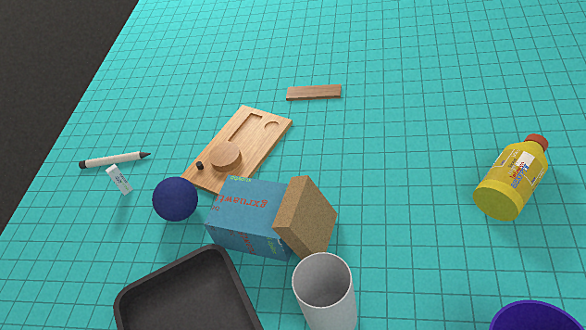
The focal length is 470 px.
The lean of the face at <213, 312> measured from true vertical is 90 degrees.
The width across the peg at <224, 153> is 5.1 centimeters.
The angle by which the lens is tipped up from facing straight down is 41 degrees.
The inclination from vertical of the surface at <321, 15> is 90 degrees.
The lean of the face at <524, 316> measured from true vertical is 9 degrees.
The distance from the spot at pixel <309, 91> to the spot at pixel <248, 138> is 14.6 centimeters.
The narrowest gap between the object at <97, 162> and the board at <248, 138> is 8.7 centimeters.
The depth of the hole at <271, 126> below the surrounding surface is 0.4 centimeters.
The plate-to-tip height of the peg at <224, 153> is 1.6 centimeters.
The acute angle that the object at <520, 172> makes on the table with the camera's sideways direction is 49 degrees.
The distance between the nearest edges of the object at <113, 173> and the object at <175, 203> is 7.6 centimeters.
